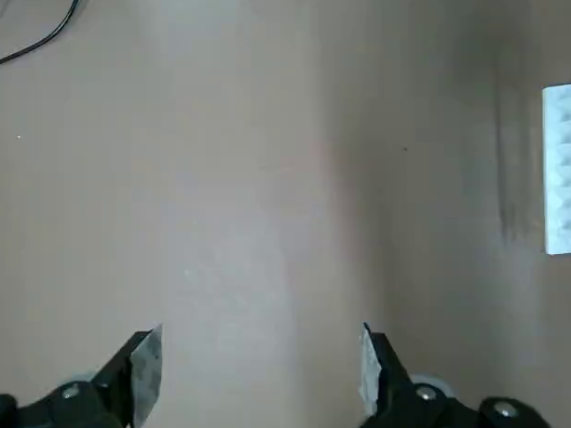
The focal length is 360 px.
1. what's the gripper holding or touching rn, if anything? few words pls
nothing, jaws are open and empty
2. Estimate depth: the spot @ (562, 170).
The camera depth at the spot @ (562, 170) is 475mm.
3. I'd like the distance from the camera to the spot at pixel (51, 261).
The distance from the camera to the spot at pixel (51, 261) is 529mm.
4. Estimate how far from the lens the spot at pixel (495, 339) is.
The depth of the spot at pixel (495, 339) is 503mm.
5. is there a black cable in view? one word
Yes
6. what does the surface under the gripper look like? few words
plain, slightly shiny beige surface
